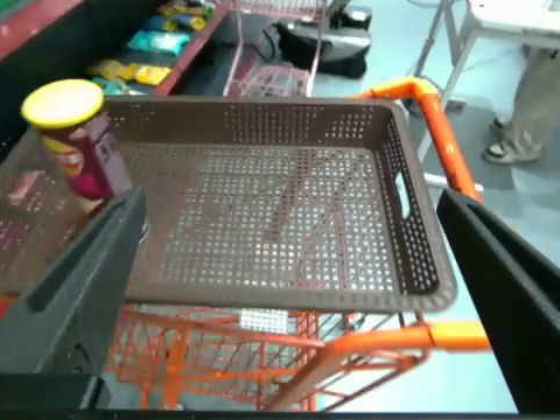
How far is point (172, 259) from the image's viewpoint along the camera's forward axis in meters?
0.467

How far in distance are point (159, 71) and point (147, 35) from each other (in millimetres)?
215

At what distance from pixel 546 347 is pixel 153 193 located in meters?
0.519

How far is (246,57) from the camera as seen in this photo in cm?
186.4

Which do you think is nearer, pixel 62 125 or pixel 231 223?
pixel 62 125

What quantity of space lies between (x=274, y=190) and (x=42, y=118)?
0.991 feet

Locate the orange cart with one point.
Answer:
(440, 152)

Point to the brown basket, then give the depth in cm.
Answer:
[415,222], 44.3 cm

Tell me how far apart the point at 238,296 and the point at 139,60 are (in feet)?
3.679

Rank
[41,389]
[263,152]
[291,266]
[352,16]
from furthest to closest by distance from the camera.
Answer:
[352,16], [263,152], [291,266], [41,389]

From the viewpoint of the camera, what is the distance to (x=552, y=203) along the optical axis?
1.720m

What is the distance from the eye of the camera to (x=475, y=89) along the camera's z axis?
235.5 cm

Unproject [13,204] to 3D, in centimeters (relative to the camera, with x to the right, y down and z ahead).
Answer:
(-34.8, -0.7, 48.5)

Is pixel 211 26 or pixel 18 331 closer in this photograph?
pixel 18 331

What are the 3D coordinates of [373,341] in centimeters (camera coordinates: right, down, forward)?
(8.4, 11.9, 35.0)

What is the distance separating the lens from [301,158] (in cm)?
59.9

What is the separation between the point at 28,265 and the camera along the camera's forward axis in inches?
18.44

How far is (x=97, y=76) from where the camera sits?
3.759ft

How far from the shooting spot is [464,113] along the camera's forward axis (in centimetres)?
212.1
